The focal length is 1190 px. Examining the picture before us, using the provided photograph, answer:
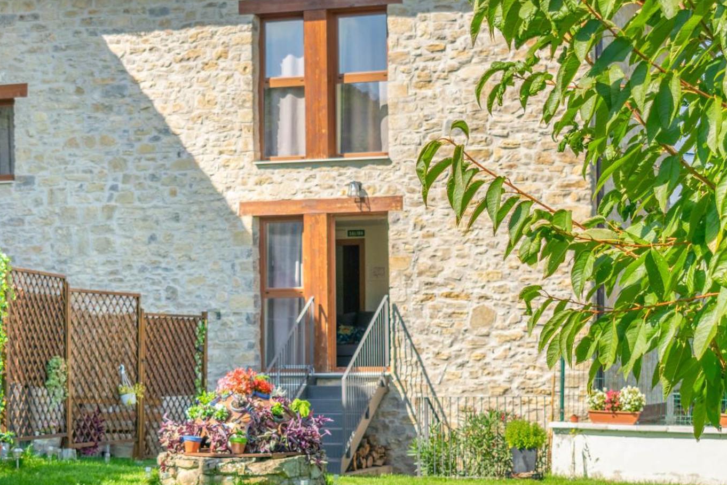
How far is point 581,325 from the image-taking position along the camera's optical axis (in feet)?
9.41

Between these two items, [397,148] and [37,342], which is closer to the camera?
[37,342]

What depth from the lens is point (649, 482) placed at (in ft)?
41.6

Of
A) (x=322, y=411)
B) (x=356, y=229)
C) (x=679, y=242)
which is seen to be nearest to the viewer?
(x=679, y=242)

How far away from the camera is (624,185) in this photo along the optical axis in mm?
3091

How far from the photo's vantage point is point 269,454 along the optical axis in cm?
943

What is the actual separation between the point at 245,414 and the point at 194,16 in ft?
24.4

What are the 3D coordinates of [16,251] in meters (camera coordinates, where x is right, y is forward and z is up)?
(-4.67, 15.84, -0.12)

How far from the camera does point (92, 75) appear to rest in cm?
1577

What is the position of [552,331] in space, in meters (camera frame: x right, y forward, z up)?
(0.46, 2.92, -0.22)

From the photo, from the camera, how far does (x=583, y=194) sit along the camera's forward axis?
14.5 metres

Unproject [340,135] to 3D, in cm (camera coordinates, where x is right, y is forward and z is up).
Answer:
(-30, 1547, 138)

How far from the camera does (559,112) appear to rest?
1414cm

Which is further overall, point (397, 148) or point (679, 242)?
point (397, 148)

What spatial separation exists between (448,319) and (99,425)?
447cm

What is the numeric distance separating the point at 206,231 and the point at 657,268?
13.0 metres

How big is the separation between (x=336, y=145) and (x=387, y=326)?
245cm

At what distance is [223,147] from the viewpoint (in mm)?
15394

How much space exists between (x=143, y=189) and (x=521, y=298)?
12.9m

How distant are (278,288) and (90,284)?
2515 millimetres

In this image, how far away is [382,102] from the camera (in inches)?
603

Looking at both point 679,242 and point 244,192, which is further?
point 244,192

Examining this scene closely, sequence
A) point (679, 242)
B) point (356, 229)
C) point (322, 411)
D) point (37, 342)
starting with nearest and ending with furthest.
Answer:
point (679, 242), point (37, 342), point (322, 411), point (356, 229)
